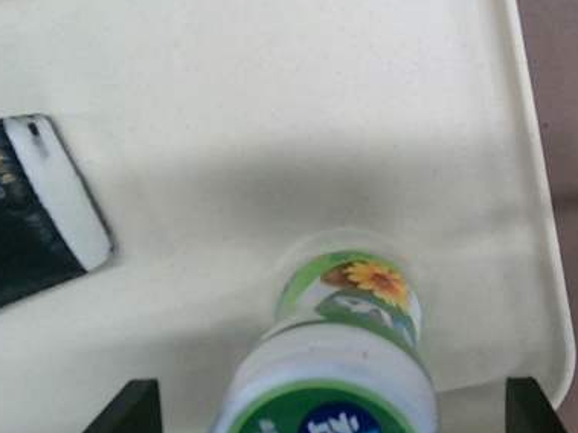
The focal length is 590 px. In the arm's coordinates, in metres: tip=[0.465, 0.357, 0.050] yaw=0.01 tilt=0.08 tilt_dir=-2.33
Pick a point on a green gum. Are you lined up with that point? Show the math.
Green gum: pixel (334, 413)
Spot straight below the gripper: (338, 384)
Error right in the picture ≈ 0.003 m
Error up in the picture ≈ 0.009 m (as if seen from straight overhead; perspective puts the point's pixel below the landing spot)
Picture right, in the arm's axes = (cos(yaw), sin(yaw)) = (cos(0.01), sin(0.01)) = (1.000, 0.010)
Picture up, in the arm's axes = (-sin(yaw), cos(yaw)) = (-0.010, 1.000)
Move = error right × picture right + error up × picture up = 0.003 × (1.000, 0.010) + 0.009 × (-0.010, 1.000) = (0.003, 0.009) m
Target = tip + move = (0.465, 0.357) + (0.003, 0.009) = (0.468, 0.366) m
Distance to move = √(0.003² + 0.009²) = 0.009 m
Lined up (within 0.02 m)? 0.009 < 0.02, so yes
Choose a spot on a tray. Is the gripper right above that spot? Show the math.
Tray: pixel (276, 16)
Spot straight below the gripper: (338, 384)
Error right in the picture ≈ -0.024 m
Error up in the picture ≈ 0.100 m
Picture right, in the arm's axes = (cos(yaw), sin(yaw)) = (cos(0.01), sin(0.01)) = (1.000, 0.010)
Picture up, in the arm's axes = (-sin(yaw), cos(yaw)) = (-0.010, 1.000)
Move = error right × picture right + error up × picture up = -0.024 × (1.000, 0.010) + 0.100 × (-0.010, 1.000) = (-0.025, 0.100) m
Target = tip + move = (0.465, 0.357) + (-0.025, 0.100) = (0.440, 0.457) m
Distance to move = √((-0.025)² + 0.100²) = 0.103 m
Lined up (within 0.02 m)? 0.103 ≥ 0.02, so no
